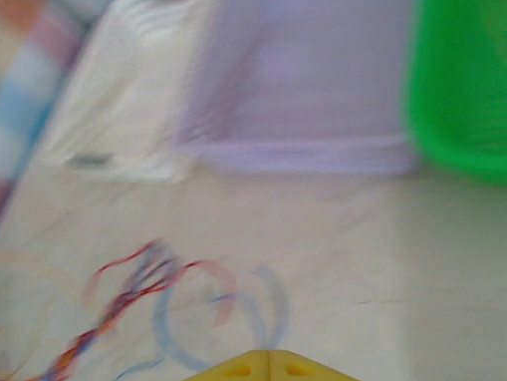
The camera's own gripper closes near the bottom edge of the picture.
Question: How far must I translate sideways so my jaws align with the green basket at (499, 82) in mm? No need to be exact. Leave out the unit. Positive means right.
Answer: +221

Question: How far in the gripper's pointing direction does the green basket at (499, 82) lie beyond the fingertips in mm? No need to be exact. Leave out the unit.
Answer: 322

